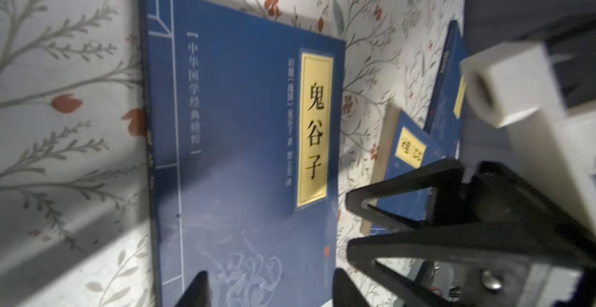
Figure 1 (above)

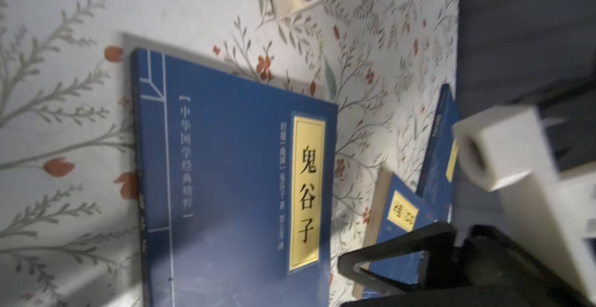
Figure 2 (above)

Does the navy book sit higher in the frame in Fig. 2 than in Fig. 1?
no
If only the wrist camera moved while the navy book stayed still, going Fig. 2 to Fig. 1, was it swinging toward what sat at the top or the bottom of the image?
the bottom
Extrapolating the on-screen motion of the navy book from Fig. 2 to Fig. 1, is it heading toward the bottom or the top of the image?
the top
